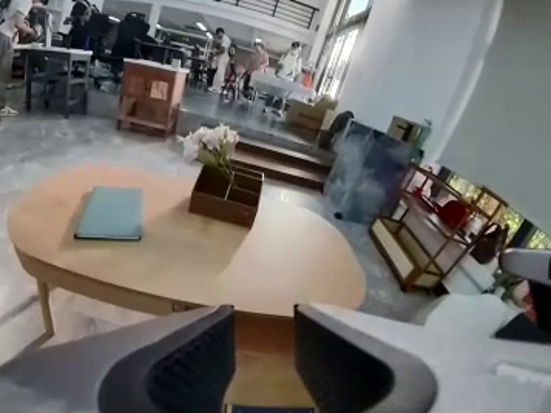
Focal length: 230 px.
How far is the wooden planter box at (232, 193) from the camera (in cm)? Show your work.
Physical size ≈ 19.0 cm
Edges: (195, 184), (258, 200)
Apparent size = √((258 − 195)² + (200 − 184)²) = 65 px
Depth = focal length × physical size / apparent size = 230 × 19.0 / 65 = 67.2 cm
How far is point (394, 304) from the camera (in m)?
1.131
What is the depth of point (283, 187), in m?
2.131
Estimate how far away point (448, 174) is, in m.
1.656
